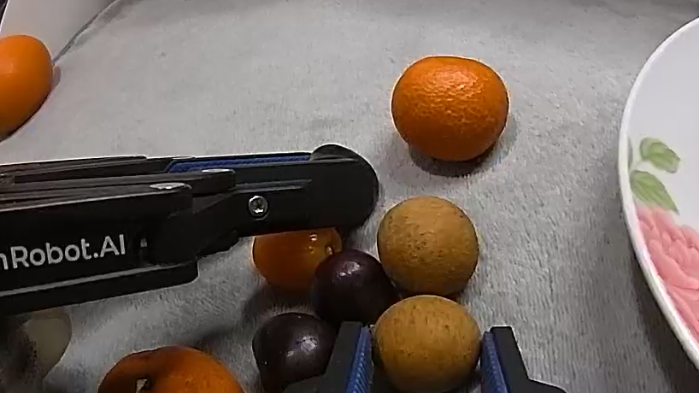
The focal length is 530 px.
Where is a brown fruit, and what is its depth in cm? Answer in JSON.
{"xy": [425, 344], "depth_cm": 11.6}
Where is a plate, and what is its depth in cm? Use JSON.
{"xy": [639, 148], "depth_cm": 12.4}
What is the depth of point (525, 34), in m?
0.211
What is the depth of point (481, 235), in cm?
15.4
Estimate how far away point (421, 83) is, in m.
0.160
